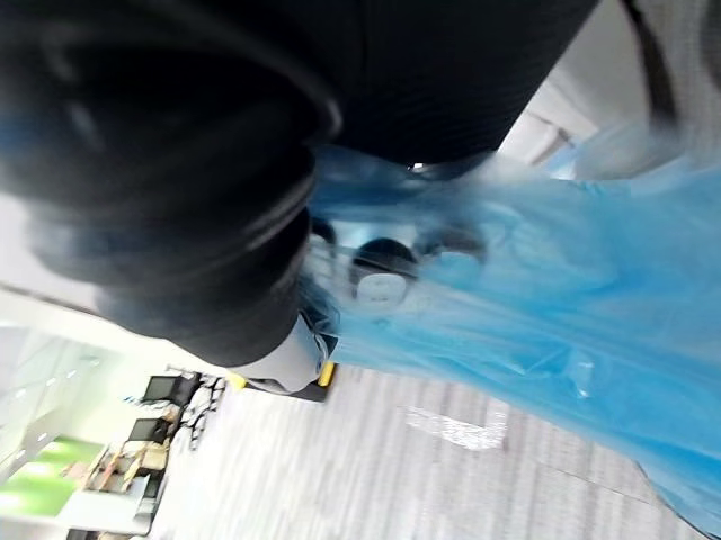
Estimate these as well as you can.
Question: Answer this for the image: point (23,146) closer to the camera than point (461,208)?
Answer: yes

Question: Estimate how far from the lens point (272,240) is. Roughly is fine. Spell it out.
Answer: three inches

Question: distance from camera to point (257,272)? Roughly is fine. Spell it out.
Answer: three inches

Question: Measure how far point (318,266) and point (23,146) are from each other. Roughly is fine. Spell it out.
Answer: three inches

Question: Range to point (318,266)? Roughly is fine. Spell it out.
Answer: four inches

Question: Point (212,249) and point (359,318): which is further from the camera?
Answer: point (359,318)

